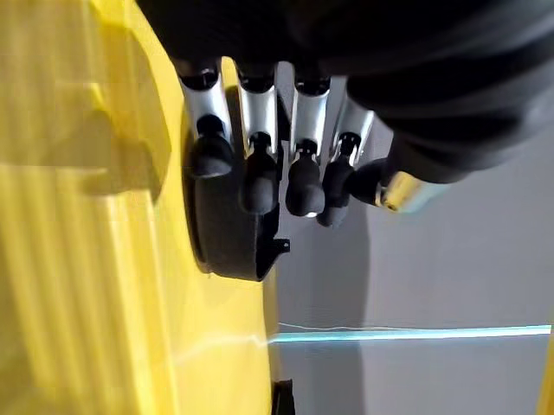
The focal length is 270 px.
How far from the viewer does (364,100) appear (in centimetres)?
6.3

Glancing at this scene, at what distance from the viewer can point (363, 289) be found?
769 mm

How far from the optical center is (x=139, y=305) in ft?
0.436

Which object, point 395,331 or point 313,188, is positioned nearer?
point 313,188

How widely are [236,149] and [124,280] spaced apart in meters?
0.099

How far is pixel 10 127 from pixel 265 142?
105 millimetres

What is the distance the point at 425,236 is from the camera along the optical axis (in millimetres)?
734

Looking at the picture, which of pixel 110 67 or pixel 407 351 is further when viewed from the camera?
pixel 407 351

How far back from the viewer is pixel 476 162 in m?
0.067

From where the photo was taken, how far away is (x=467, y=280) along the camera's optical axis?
74.3 centimetres

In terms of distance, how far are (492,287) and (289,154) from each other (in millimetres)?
862

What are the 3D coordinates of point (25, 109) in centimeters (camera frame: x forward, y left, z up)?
(10.8, 10.7, 4.7)

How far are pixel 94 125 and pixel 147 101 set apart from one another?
0.032m

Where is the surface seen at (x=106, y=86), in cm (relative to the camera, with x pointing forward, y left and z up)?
(11.8, 8.0, 6.1)

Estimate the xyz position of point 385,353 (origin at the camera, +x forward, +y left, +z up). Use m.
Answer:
(0.788, -0.293, -0.380)

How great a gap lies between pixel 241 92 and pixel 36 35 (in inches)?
3.36

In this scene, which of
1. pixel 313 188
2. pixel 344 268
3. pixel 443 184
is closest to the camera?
pixel 443 184

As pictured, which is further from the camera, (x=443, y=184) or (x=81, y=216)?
(x=81, y=216)

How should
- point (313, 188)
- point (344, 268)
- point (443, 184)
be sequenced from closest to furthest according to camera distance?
point (443, 184), point (313, 188), point (344, 268)

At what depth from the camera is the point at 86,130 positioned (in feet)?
0.383

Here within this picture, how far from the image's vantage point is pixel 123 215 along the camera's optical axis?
126 millimetres

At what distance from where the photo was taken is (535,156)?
26.97 inches

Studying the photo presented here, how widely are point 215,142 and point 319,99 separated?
4.8cm
